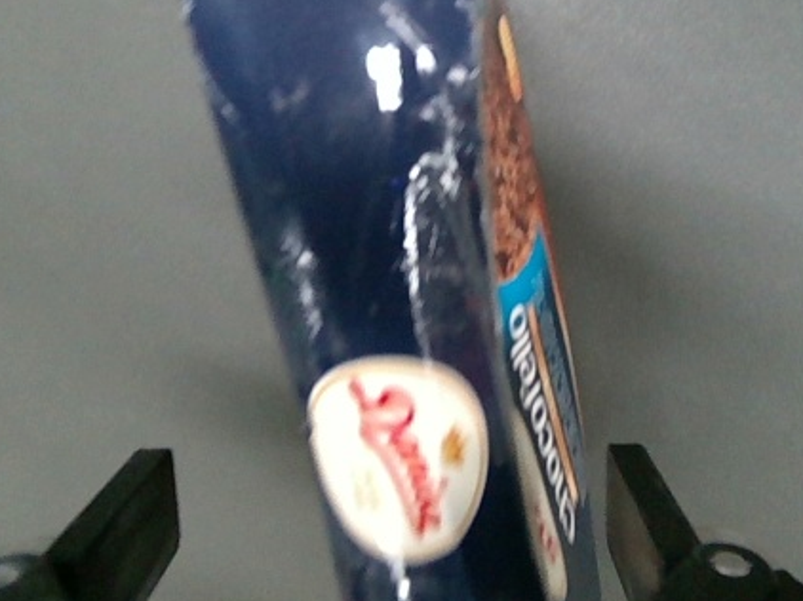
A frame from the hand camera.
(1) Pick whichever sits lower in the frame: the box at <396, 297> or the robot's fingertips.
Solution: the robot's fingertips
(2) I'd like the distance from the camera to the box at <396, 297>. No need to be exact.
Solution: 107mm
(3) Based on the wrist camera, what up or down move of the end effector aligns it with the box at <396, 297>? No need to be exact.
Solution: up 49mm
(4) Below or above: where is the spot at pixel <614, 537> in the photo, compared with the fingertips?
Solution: below
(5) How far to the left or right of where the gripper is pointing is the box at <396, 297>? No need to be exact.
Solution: right 6mm
